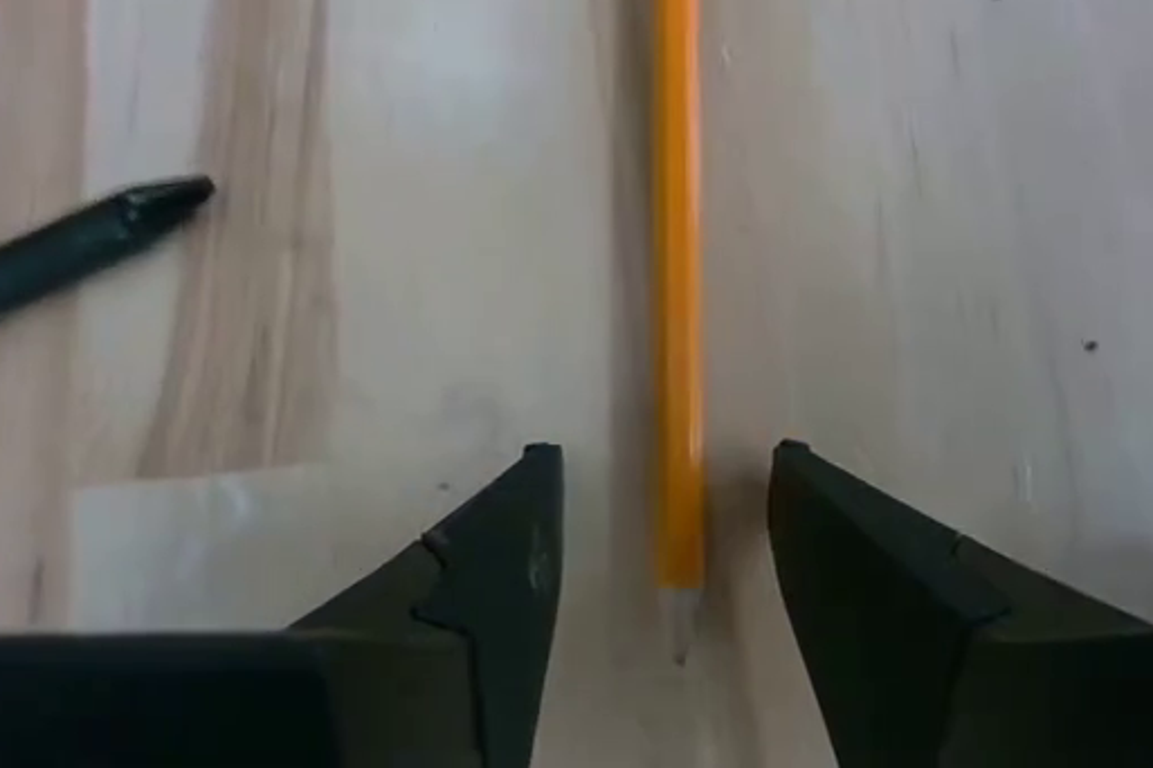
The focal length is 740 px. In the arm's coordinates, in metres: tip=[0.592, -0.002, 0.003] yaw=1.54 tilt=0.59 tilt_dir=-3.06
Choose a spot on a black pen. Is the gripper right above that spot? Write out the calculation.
Black pen: at (32, 266)
Where the gripper would land: (679, 489)
Gap right in the picture ≈ -0.109 m
Gap up in the picture ≈ 0.037 m
Picture right, in the arm's axes = (cos(yaw), sin(yaw)) = (cos(1.54), sin(1.54)) = (0.031, 1.000)
Picture up, in the arm's axes = (-sin(yaw), cos(yaw)) = (-1.000, 0.031)
Move = gap right * picture right + gap up * picture up = -0.109 * (0.031, 1.000) + 0.037 * (-1.000, 0.031) = (-0.040, -0.108) m
Target = tip + move = (0.592, -0.002) + (-0.040, -0.108) = (0.552, -0.110) m
Distance to move = sqrt((-0.040)^2 + (-0.108)^2) = 0.115 m
Lined up (within 0.02 m)? 0.115 >= 0.02, so no
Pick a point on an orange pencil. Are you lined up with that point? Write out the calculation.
Orange pencil: at (675, 362)
Where the gripper would land: (679, 489)
Gap right in the picture ≈ -0.001 m
Gap up in the picture ≈ 0.020 m
Picture right, in the arm's axes = (cos(yaw), sin(yaw)) = (cos(1.54), sin(1.54)) = (0.031, 1.000)
Picture up, in the arm's axes = (-sin(yaw), cos(yaw)) = (-1.000, 0.031)
Move = gap right * picture right + gap up * picture up = -0.001 * (0.031, 1.000) + 0.020 * (-1.000, 0.031) = (-0.020, 0.000) m
Target = tip + move = (0.592, -0.002) + (-0.020, 0.000) = (0.572, -0.002) m
Distance to move = sqrt((-0.020)^2 + 0.000^2) = 0.02000 m
Lined up (within 0.02 m)? 0.02000 >= 0.02, so no
